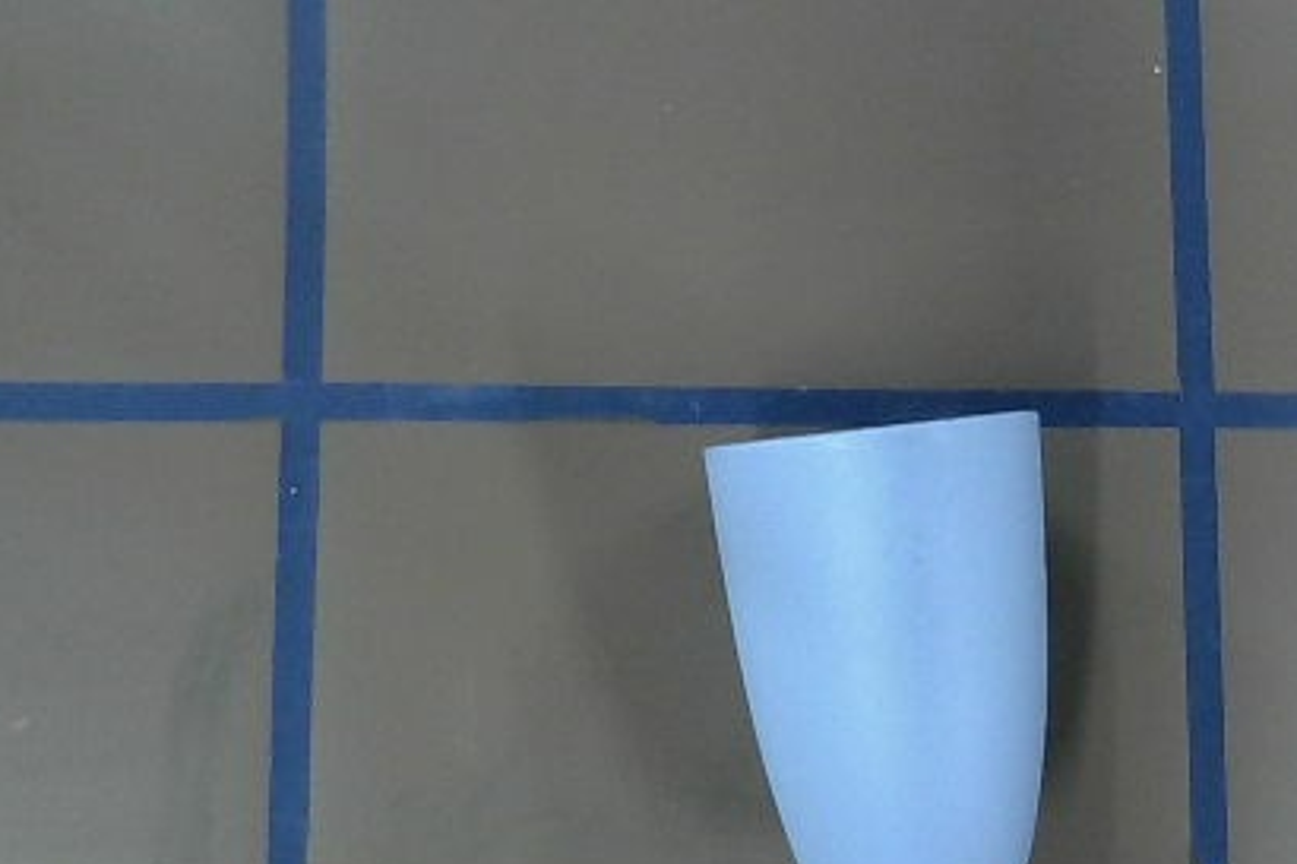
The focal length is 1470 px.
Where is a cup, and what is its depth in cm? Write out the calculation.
Location: (881, 549)
Edges: (744, 686), (1046, 652)
Size in the image = sqrt((1046 - 744)**2 + (686 - 652)**2) = 304 px
Real size ~ 6.9 cm
Depth = focal length * real size / size in the image = 1470 * 6.9 / 304 = 33.4 cm
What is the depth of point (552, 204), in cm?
38.3
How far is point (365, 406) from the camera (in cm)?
37.5
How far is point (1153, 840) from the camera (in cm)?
38.6
